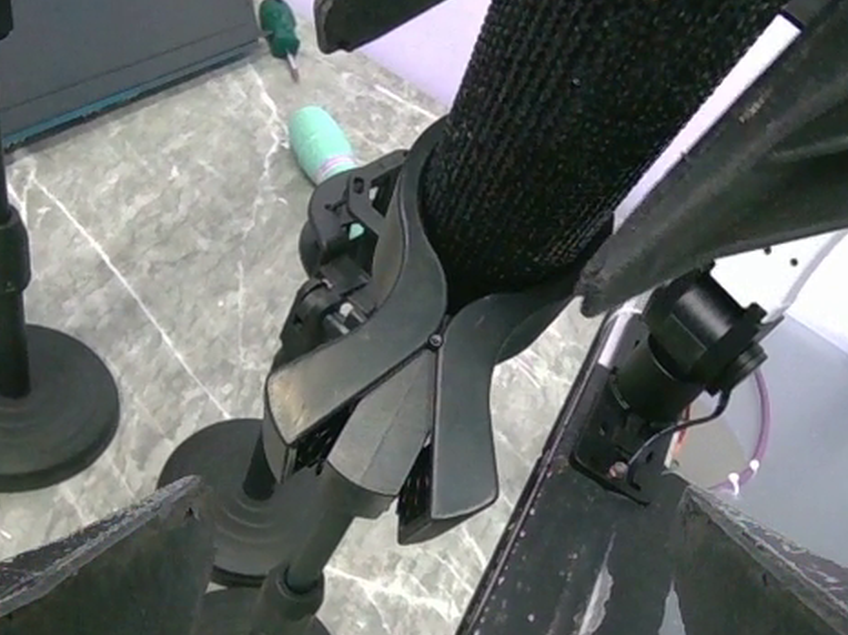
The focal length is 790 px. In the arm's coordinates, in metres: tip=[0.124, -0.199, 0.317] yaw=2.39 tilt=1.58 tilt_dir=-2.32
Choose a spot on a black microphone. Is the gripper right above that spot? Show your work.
Black microphone: pixel (612, 46)
Where the gripper would land: (427, 518)
Gap right in the image ≈ -0.002 m
Gap up in the image ≈ 0.031 m
Image right, in the arm's axes = (cos(yaw), sin(yaw)) = (cos(2.39), sin(2.39)) = (-0.731, 0.683)
Image up, in the arm's axes = (-sin(yaw), cos(yaw)) = (-0.683, -0.731)
Move = gap right × image right + gap up × image up = -0.002 × (-0.731, 0.683) + 0.031 × (-0.683, -0.731) = (-0.020, -0.024) m
New position = tip + move = (0.124, -0.199) + (-0.020, -0.024) = (0.104, -0.223) m
Length of the move = √((-0.020)² + (-0.024)²) = 0.031 m
Lined up (within 0.02 m)? 0.031 ≥ 0.02, so no
